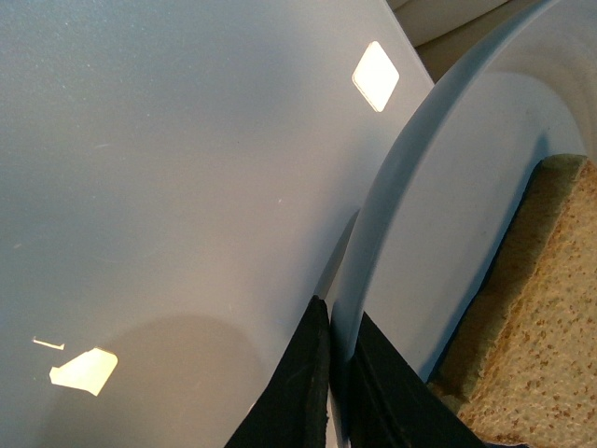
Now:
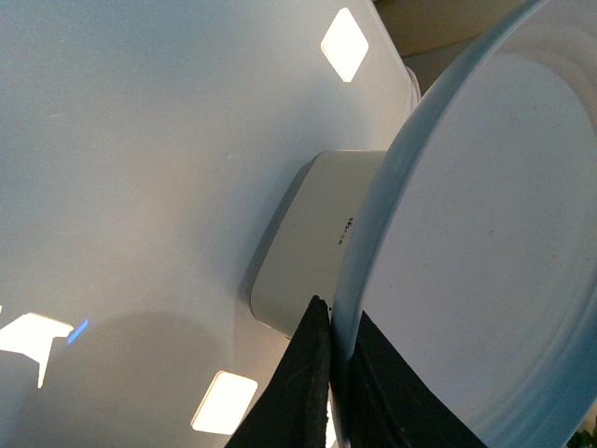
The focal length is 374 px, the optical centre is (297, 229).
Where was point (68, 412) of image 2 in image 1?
out of view
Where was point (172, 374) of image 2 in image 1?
[236, 421]
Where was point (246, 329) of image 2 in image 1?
hidden
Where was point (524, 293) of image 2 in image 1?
out of view
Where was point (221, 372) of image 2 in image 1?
hidden
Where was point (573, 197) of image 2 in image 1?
out of view
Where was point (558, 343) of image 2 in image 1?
out of view
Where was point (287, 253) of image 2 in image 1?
hidden
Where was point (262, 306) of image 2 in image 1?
hidden
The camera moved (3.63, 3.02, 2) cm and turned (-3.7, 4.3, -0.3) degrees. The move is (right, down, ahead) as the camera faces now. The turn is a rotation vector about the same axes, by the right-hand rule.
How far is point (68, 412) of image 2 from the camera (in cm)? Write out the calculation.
In image 1: out of view, so can't triangulate
Estimated depth ~ 34.0 cm
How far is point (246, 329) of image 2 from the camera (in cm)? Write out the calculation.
In image 1: hidden, so can't triangulate
Estimated depth ~ 46.8 cm
